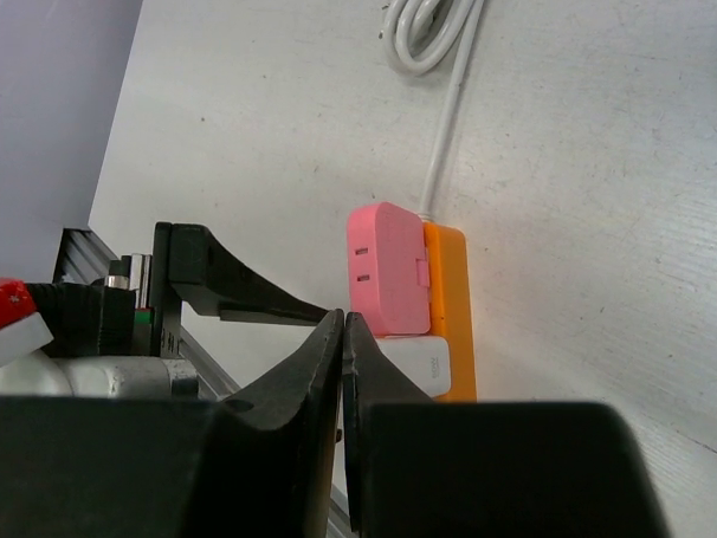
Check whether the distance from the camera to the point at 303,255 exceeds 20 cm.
Yes.

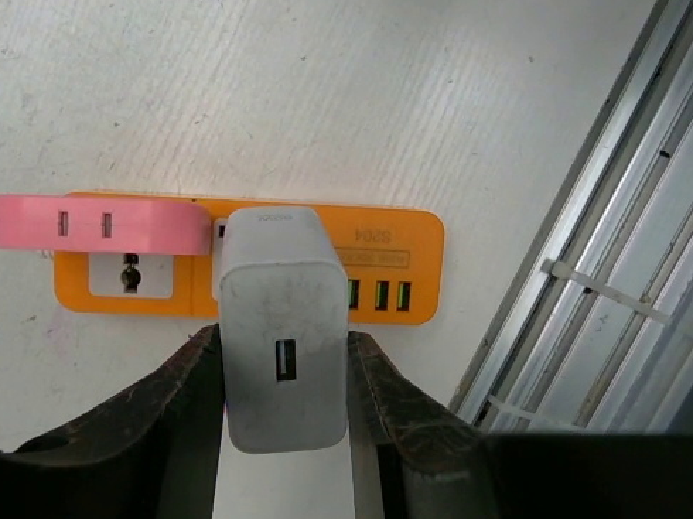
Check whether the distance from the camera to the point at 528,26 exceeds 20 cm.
Yes.

